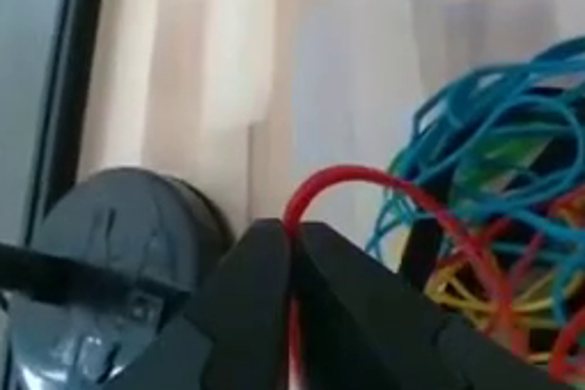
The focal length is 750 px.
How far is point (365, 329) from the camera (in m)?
0.071
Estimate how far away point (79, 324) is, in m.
0.343
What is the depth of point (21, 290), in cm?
35.0
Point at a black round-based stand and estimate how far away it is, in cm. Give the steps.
Position in the image: (134, 223)
Edges: (16, 378), (178, 181)
Size in pixels = sqrt((178 - 16)^2 + (378 - 181)^2) = 255 px
True size: about 12.5 cm
Distance from the camera = focal length * true size / size in pixels = 750 * 12.5 / 255 = 36.8 cm
